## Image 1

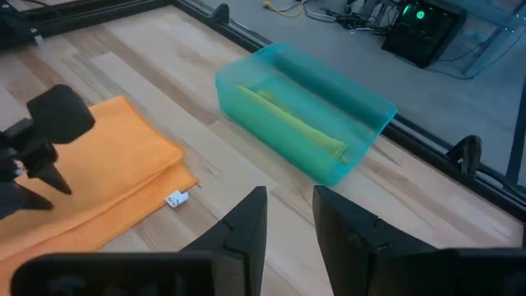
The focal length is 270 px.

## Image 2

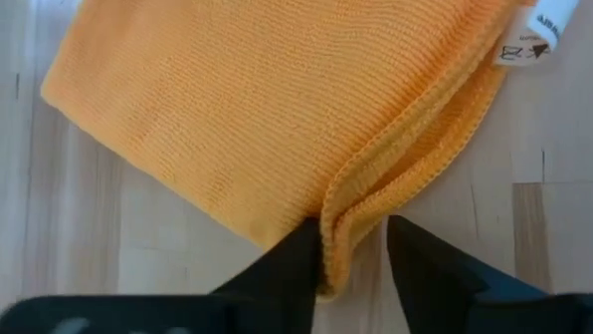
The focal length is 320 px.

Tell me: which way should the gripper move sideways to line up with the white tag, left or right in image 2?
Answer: Right
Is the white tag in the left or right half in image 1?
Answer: Left
